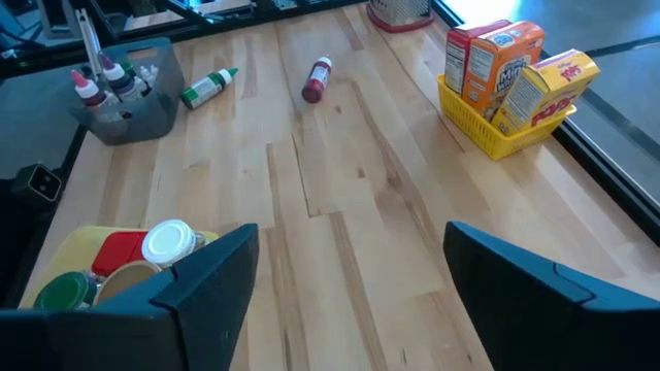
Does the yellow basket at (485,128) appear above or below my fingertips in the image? above
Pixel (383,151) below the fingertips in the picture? no
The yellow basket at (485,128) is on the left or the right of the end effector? right
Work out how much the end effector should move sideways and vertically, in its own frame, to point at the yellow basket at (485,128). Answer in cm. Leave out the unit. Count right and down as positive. (19.3, 3.1)
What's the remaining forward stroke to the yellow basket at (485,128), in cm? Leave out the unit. 33.5
